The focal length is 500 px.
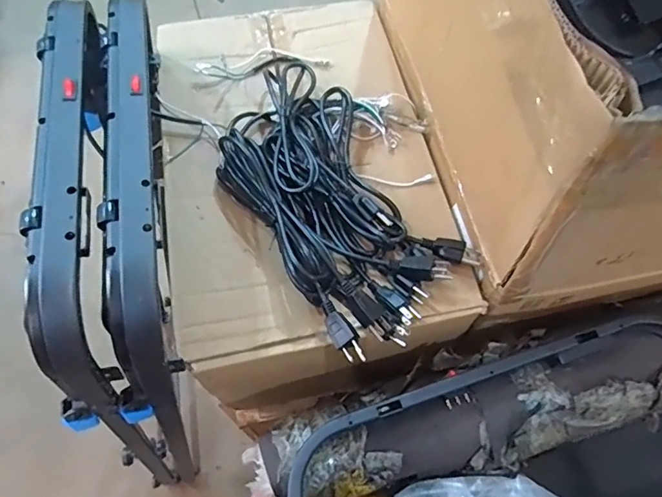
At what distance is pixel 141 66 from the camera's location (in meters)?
0.555

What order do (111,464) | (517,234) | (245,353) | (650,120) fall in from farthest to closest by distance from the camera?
(111,464) → (245,353) → (517,234) → (650,120)

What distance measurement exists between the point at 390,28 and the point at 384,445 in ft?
1.859

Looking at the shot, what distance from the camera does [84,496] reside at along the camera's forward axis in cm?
133.6

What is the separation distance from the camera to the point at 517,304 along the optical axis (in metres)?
0.558

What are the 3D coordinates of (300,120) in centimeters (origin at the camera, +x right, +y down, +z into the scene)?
(-4.1, -17.2, 66.6)

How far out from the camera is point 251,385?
22.95 inches

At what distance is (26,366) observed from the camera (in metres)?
1.418

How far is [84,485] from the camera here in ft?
4.422

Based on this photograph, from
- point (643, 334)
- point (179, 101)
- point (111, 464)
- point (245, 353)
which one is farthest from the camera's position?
point (111, 464)

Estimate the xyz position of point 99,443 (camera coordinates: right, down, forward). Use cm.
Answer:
(-64.4, 54.2, 138.1)

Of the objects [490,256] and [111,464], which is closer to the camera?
[490,256]

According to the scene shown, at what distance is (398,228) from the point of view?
1.917ft

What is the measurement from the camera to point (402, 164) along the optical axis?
2.137ft

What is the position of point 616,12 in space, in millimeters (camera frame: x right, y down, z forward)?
(260, -215, 452)

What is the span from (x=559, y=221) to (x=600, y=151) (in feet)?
0.275

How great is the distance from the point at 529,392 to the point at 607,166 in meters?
0.306

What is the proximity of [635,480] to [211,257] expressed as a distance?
0.789 m

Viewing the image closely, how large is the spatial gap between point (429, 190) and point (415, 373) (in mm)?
224

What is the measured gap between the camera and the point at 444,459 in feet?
1.855

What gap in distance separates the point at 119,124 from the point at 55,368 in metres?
0.246

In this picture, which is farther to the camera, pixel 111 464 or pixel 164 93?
pixel 111 464

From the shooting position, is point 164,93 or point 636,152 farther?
point 164,93
